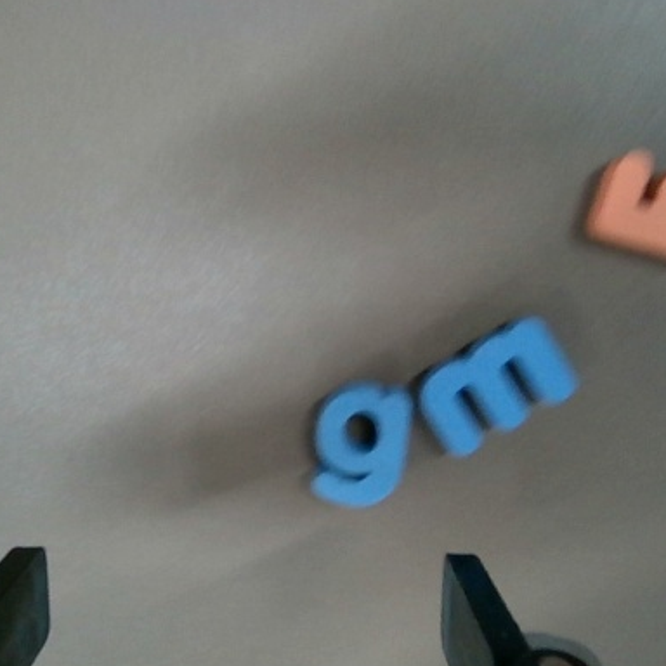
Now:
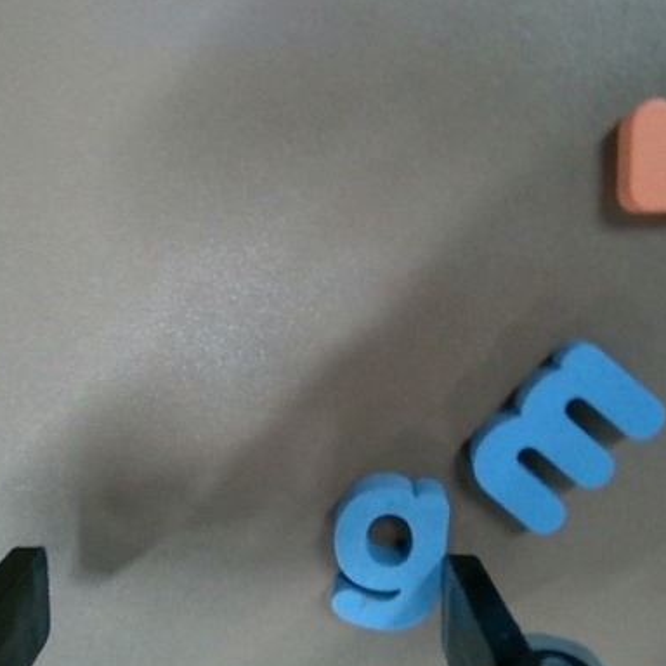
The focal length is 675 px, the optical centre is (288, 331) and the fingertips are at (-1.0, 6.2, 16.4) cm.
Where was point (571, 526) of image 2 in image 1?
[482, 455]
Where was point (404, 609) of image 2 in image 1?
[370, 489]
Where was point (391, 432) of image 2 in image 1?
[374, 349]
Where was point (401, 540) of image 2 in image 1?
[368, 436]
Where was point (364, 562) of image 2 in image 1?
[340, 450]
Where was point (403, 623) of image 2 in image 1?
[368, 500]
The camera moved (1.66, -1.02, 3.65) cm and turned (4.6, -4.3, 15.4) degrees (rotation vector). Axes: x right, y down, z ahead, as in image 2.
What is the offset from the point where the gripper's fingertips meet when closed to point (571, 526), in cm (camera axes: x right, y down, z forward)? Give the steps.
In image 1: (482, 455)
Lens distortion: small
With the camera's turn undone = (482, 455) rotated by (-4.6, 4.3, -15.4) degrees = (576, 450)
Shift in y = 450 - 526 = -76 px
Pixels from centre = 450 - 331 = 119 px
Depth = (focal length * move down - pixels from centre * move ahead) / shift = (675 * (-1.02) - 119 * 3.65) / (-76) = (-688.5 - 434.35) / (-76) = -1122.85 / (-76) = 14.8 cm
Right of the camera = (x - centre x) * depth / focal length = (571 - 288) * 14.8 / 675 = 6.2 cm
Down from the camera = (y - centre y) * depth / focal length = (526 - 331) * 14.8 / 675 = 4.3 cm
Offset = (right, down, depth) - fingertips = (6.2, 4.3, 14.8) - (-1.0, 6.2, 16.4) = (7.2, -1.9, -1.6) cm
Would closing now pinch that exact spot? no
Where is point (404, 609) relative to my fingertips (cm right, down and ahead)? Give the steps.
In image 1: (370, 489)
Lens distortion: small
With the camera's turn undone = (370, 489) rotated by (-4.6, 4.3, -15.4) degrees = (472, 514)
Shift in y = 514 - 609 = -95 px
Pixels from centre = 514 - 331 = 183 px
Depth = (focal length * move down - pixels from centre * move ahead) / shift = (675 * (-1.02) - 183 * 3.65) / (-95) = (-688.5 - 667.95) / (-95) = -1356.45 / (-95) = 14.3 cm
Right of the camera = (x - centre x) * depth / focal length = (404 - 288) * 14.3 / 675 = 2.5 cm
Down from the camera = (y - centre y) * depth / focal length = (609 - 331) * 14.3 / 675 = 5.9 cm
Offset = (right, down, depth) - fingertips = (2.5, 5.9, 14.3) - (-1.0, 6.2, 16.4) = (3.5, -0.3, -2.1) cm
Would closing now pinch that exact spot? maybe
